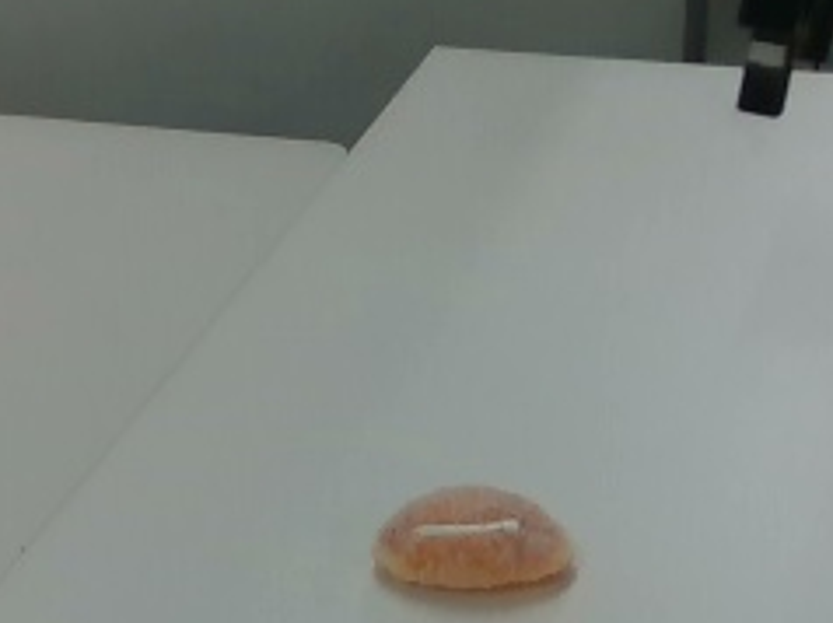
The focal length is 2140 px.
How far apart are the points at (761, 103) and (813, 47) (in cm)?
9.8
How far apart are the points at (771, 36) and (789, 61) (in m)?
0.019
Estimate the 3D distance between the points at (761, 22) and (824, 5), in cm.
11.8
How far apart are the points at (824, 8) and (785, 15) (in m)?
0.120
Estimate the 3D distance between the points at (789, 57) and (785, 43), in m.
0.008
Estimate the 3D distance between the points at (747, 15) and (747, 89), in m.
0.043
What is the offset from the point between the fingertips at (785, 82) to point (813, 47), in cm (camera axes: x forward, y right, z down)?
2.9, 2.0, -2.5
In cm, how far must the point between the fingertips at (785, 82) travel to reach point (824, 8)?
5.0
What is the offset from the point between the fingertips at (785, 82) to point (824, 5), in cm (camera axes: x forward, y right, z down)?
1.6, 2.3, -4.3
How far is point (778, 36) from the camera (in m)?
0.972
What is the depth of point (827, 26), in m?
1.069
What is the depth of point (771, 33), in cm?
96.8
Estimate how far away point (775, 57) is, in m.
0.988
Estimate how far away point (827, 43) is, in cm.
107.3
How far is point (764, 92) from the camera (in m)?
0.998
